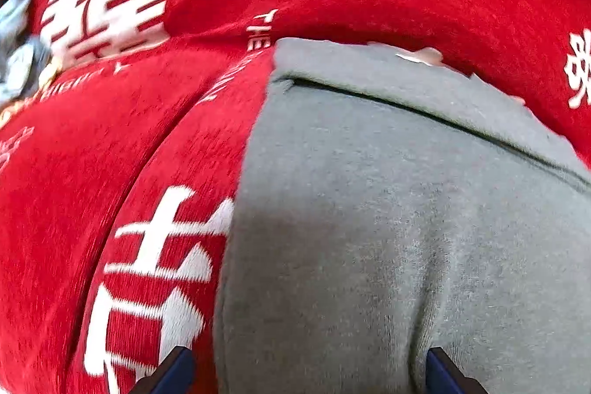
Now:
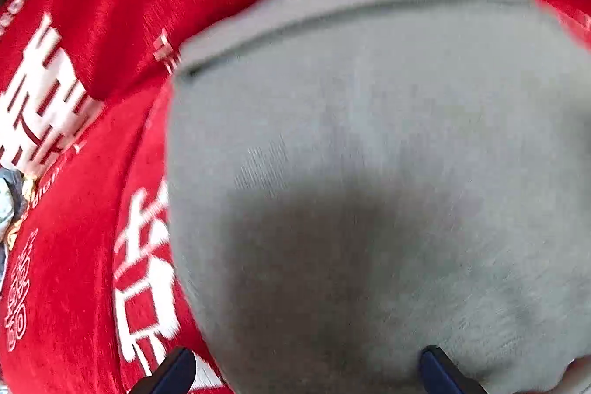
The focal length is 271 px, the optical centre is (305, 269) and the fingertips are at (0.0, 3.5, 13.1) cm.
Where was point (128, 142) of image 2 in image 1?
[175, 102]
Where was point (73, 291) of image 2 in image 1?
[41, 240]
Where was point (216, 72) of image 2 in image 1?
[318, 97]
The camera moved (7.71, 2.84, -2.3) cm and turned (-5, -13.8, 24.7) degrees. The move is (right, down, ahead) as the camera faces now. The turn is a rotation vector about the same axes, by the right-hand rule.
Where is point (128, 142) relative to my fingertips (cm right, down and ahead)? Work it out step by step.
In image 1: (175, 102)
Lens distortion: too large to triangulate
Estimated depth ≈ 22.0 cm
Right of the camera ≈ -19.0 cm
Down from the camera ≈ -13.6 cm
From the fingertips = (right, down, depth) - fingertips = (-19.0, -13.6, 22.0) - (0.0, 3.5, 13.1) = (-19.0, -17.1, 8.9) cm
If I closed now, would that point be between the fingertips? no
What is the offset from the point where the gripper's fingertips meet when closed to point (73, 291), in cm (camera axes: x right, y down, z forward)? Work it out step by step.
In image 1: (41, 240)
Lens distortion: too large to triangulate
Estimated depth ≈ 18.2 cm
Right of the camera ≈ -21.6 cm
Down from the camera ≈ 2.0 cm
From the fingertips = (right, down, depth) - fingertips = (-21.6, 2.0, 18.2) - (0.0, 3.5, 13.1) = (-21.6, -1.5, 5.1) cm
If I closed now, would that point be between the fingertips? no
